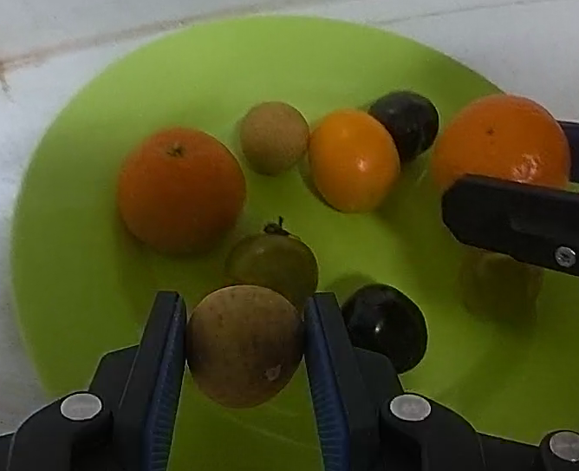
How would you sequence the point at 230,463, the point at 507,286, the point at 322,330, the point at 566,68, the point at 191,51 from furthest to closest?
1. the point at 566,68
2. the point at 191,51
3. the point at 507,286
4. the point at 230,463
5. the point at 322,330

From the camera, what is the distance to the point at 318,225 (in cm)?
19.1

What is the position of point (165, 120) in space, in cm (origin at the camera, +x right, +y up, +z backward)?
(-4.7, 4.4, -19.7)

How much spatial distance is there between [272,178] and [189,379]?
84 mm

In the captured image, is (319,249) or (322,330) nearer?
(322,330)

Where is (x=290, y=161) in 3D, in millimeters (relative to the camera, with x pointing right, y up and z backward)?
(1, 26, -188)

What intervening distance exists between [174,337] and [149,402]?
0.022 meters

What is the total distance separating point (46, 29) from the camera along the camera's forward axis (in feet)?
0.709

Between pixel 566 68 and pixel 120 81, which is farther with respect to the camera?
pixel 566 68

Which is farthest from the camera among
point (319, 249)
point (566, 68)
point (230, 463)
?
point (566, 68)

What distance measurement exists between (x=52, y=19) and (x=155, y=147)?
11.5cm

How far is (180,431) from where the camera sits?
0.134 metres

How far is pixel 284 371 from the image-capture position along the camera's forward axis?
0.115 meters

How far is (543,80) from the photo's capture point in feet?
0.921

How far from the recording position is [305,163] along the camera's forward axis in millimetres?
200

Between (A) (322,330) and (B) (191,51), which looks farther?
(B) (191,51)

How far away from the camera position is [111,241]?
0.164 metres

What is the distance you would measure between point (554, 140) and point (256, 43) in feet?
0.456

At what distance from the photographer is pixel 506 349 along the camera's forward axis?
170 mm

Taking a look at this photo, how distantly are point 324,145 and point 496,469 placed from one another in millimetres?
129

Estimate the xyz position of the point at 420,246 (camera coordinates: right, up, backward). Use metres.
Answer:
(0.049, -0.005, -0.193)

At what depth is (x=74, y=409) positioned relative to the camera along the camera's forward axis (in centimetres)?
7.6

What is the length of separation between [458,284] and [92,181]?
5.24 inches
